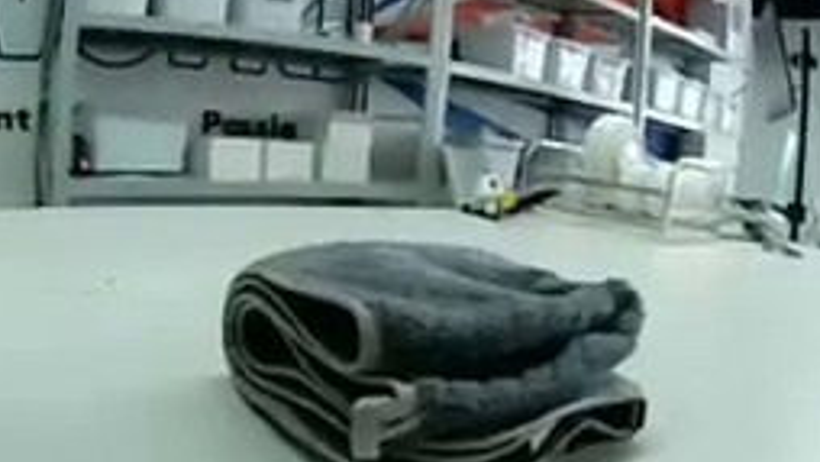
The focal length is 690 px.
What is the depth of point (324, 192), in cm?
278.2
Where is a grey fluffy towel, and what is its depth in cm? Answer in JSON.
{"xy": [430, 369], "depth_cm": 26.2}
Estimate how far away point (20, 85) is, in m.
2.417
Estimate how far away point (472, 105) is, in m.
3.738
